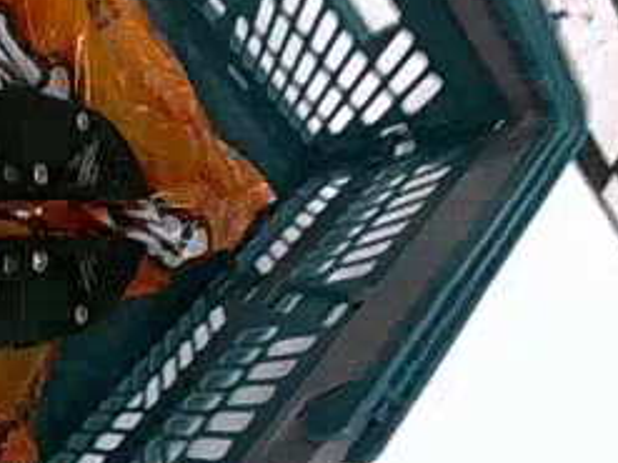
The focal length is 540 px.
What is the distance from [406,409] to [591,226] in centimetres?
36.3

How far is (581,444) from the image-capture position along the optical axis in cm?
42.1

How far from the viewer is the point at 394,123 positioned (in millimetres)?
219

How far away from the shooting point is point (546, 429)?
0.400 metres

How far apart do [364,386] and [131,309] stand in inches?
5.76

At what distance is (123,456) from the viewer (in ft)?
0.607

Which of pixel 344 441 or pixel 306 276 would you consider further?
pixel 306 276

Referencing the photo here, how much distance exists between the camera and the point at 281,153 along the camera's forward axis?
0.920 feet

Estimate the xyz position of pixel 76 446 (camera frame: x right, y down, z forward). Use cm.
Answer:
(-9.2, 8.6, 21.8)

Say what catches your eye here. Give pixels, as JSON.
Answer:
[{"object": "crinkled orange snack bag", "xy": [146, 83]}]

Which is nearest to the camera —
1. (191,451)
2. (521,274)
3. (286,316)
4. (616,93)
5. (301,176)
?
(191,451)

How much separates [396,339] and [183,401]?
0.089 metres

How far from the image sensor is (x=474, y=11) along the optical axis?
15.2 cm

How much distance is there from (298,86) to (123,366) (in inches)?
5.78

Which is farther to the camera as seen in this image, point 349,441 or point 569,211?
point 569,211

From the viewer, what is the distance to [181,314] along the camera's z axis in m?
0.251

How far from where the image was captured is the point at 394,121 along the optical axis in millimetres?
218

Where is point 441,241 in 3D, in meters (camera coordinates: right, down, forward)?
(0.037, 0.003, 0.152)
